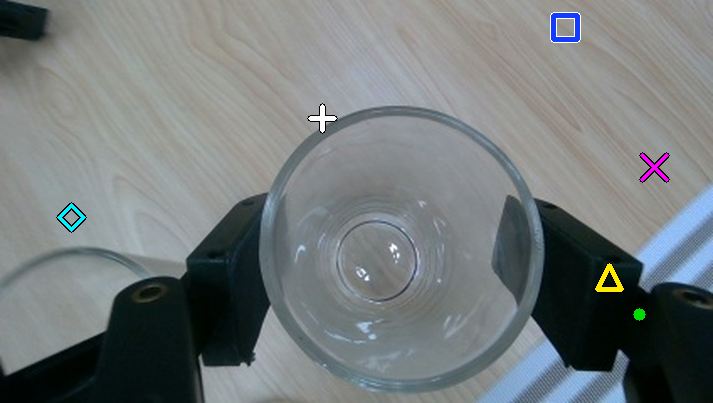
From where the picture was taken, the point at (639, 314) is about 7cm away.
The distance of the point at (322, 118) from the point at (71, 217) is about 17cm.
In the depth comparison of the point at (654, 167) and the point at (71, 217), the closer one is the point at (71, 217).
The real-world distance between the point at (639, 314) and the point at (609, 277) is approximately 1cm.
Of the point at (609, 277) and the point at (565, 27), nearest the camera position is the point at (609, 277).
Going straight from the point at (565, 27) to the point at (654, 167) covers 13cm.
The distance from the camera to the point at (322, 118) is 26cm.
